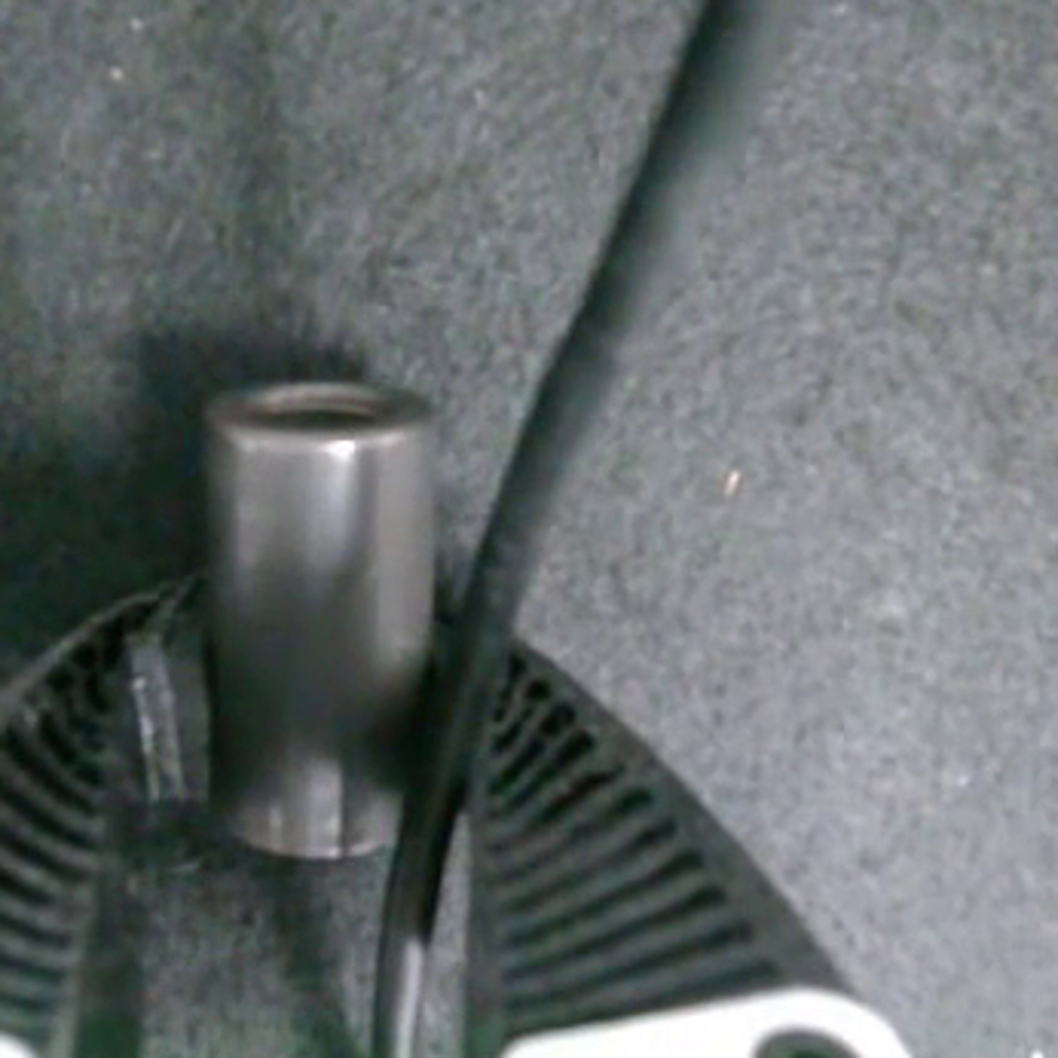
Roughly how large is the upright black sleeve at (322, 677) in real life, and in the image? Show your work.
Actual size ≈ 3.8 cm
Endpoints: (322, 383), (322, 857)
Size in the image = 857 − 383 = 474 px
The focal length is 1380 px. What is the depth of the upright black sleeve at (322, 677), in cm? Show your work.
Distance from the camera = focal length × actual size ÷ size in the image = 1380 × 3.8 ÷ 474 = 11.1 cm
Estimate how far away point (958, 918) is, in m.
0.13
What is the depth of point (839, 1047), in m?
0.08
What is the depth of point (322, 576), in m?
0.10
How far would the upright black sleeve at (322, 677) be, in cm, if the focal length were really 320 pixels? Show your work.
Distance from the camera = focal length × actual size ÷ size in the image = 320 × 3.8 ÷ 474 = 2.6 cm
